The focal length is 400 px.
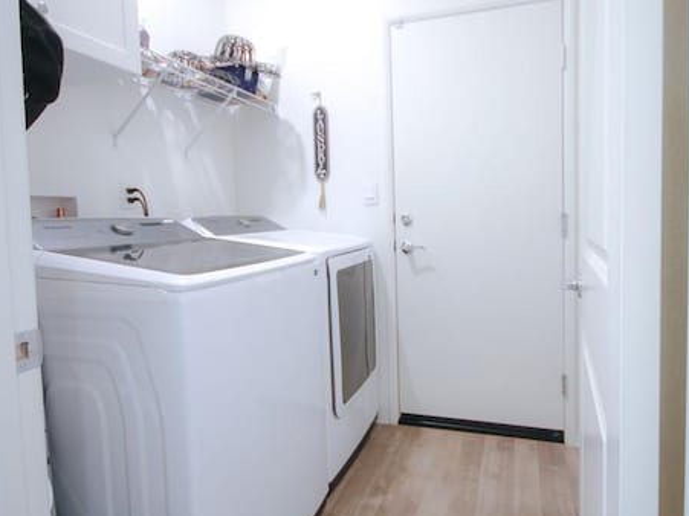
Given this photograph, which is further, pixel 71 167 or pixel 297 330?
pixel 71 167

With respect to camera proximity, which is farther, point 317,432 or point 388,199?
point 388,199

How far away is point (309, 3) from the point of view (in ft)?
7.51

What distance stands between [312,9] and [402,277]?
1.65 metres

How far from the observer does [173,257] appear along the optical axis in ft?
4.12

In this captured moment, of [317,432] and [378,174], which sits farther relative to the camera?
[378,174]

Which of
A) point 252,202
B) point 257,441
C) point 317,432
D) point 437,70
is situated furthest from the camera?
point 252,202

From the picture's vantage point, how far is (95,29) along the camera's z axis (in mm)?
1313

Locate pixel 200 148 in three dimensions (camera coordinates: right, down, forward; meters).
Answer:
(-0.81, -0.63, 2.36)

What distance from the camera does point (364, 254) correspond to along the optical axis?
6.73ft

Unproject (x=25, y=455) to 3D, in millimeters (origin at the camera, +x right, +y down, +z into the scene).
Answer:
(-463, 288, 653)

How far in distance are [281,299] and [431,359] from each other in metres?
1.28

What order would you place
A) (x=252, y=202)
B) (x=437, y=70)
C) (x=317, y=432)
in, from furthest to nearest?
(x=252, y=202)
(x=437, y=70)
(x=317, y=432)

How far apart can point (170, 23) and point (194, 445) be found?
6.75 feet

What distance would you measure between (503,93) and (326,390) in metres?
1.66

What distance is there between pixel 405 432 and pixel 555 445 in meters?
0.77

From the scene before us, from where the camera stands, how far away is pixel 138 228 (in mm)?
1615

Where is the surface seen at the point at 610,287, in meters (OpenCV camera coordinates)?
(0.31, 0.03, 0.43)

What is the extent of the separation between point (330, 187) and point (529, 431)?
5.70 feet

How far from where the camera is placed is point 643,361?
14.2 inches

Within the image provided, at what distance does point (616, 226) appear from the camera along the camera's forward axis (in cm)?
41

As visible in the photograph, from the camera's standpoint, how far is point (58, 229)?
1309 mm

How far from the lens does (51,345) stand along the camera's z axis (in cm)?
111
